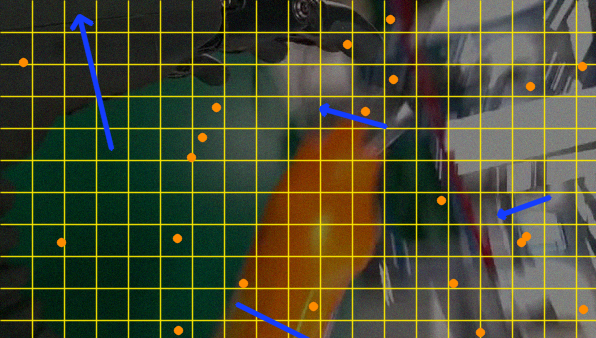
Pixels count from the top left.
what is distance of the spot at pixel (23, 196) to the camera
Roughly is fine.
Roughly 30 cm from the viewpoint.
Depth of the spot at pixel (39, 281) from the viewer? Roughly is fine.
I'd say 30 cm.
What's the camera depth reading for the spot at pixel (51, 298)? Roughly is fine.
Looks like 30 cm.
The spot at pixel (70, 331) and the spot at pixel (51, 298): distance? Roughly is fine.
Just about 3 cm.
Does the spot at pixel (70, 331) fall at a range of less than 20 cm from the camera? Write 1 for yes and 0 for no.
0
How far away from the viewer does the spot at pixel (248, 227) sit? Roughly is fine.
Roughly 58 cm.
